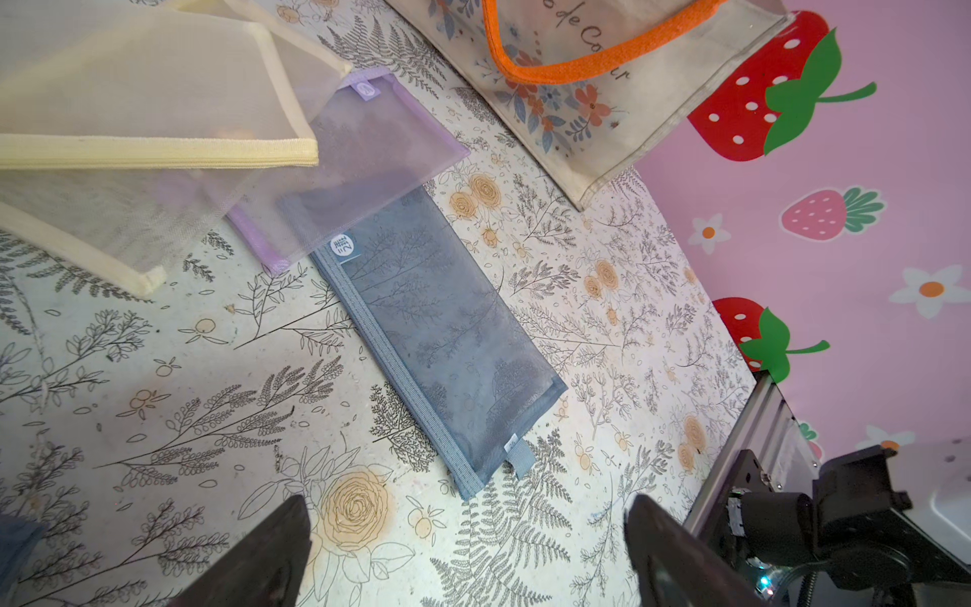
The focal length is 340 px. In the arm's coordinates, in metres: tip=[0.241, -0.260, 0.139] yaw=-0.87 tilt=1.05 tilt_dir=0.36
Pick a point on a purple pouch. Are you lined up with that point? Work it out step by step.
Purple pouch: pixel (386, 144)
Where the gripper would land if it went straight down: (361, 507)
Gap right in the picture ≈ -0.022 m (measured in the arm's xy plane; from this camera angle, the point appears right of the landing spot)
Gap up in the picture ≈ 0.262 m
Picture right, in the arm's axes = (cos(yaw), sin(yaw)) = (cos(-0.87), sin(-0.87)) = (0.645, -0.764)
Picture up, in the arm's axes = (-sin(yaw), cos(yaw)) = (0.764, 0.645)
Move = gap right · picture right + gap up · picture up = -0.022 · (0.645, -0.764) + 0.262 · (0.764, 0.645) = (0.186, 0.186) m
New position = tip + move = (0.241, -0.260) + (0.186, 0.186) = (0.427, -0.074) m
Distance to move = √(0.186² + 0.186²) = 0.263 m
Lined up (within 0.02 m)? 0.263 ≥ 0.02, so no
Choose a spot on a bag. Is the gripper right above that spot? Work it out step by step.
Bag: pixel (477, 384)
Where the gripper would land if it went straight down: (361, 507)
Gap right in the picture ≈ 0.076 m
Gap up in the picture ≈ 0.078 m
Picture right, in the arm's axes = (cos(yaw), sin(yaw)) = (cos(-0.87), sin(-0.87)) = (0.645, -0.764)
Picture up, in the arm's axes = (-sin(yaw), cos(yaw)) = (0.764, 0.645)
Move = gap right · picture right + gap up · picture up = 0.076 · (0.645, -0.764) + 0.078 · (0.764, 0.645) = (0.109, -0.008) m
New position = tip + move = (0.241, -0.260) + (0.109, -0.008) = (0.350, -0.268) m
Distance to move = √(0.109² + (-0.008)²) = 0.109 m
Lined up (within 0.02 m)? 0.109 ≥ 0.02, so no
